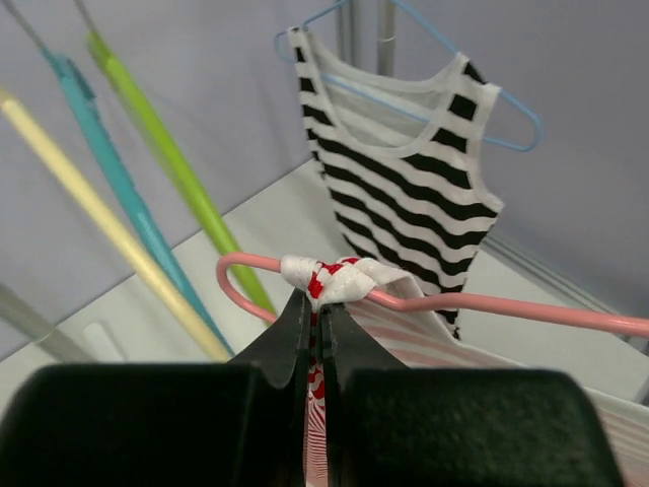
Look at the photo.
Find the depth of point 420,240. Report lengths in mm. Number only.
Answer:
509
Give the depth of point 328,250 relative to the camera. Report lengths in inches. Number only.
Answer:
28.7
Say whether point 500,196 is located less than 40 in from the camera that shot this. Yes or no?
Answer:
yes
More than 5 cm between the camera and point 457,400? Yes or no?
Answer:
no
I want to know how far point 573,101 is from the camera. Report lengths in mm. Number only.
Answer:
519
